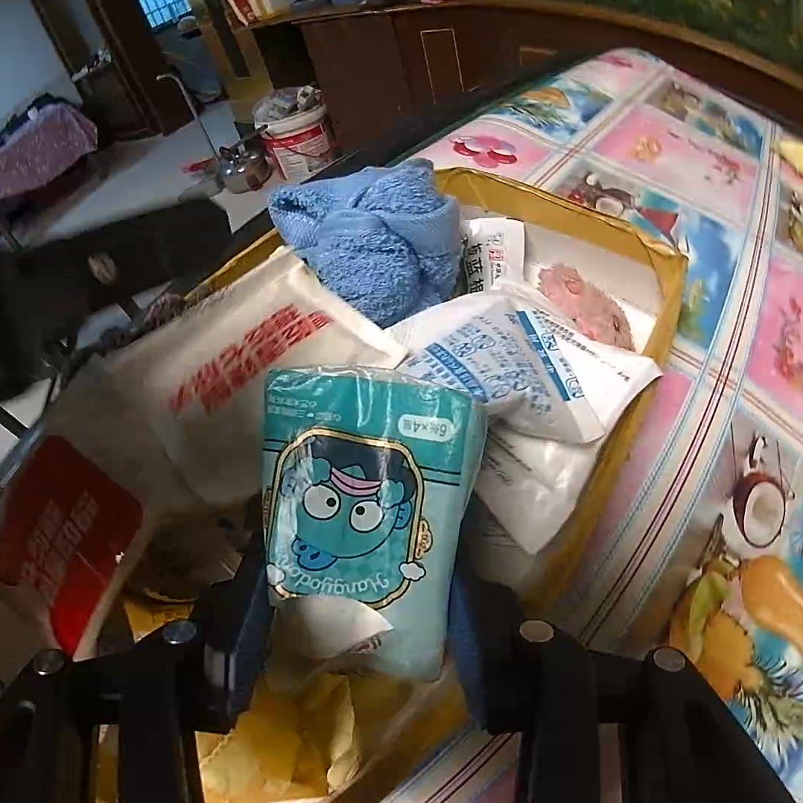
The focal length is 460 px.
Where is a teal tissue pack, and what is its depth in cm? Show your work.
Pixel: (369, 454)
Opposite edges: (264, 497), (458, 535)
Span in pixels = √((458 - 264)² + (535 - 497)²) = 198 px
Actual span ≈ 4.3 cm
Distance from the camera = focal length · actual span / span in pixels = 460 · 4.3 / 198 = 10.0 cm
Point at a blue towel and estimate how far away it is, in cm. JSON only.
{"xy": [377, 232], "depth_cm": 14.9}
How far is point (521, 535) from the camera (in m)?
0.113
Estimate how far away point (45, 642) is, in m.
0.105
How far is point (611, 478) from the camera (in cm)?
11.3
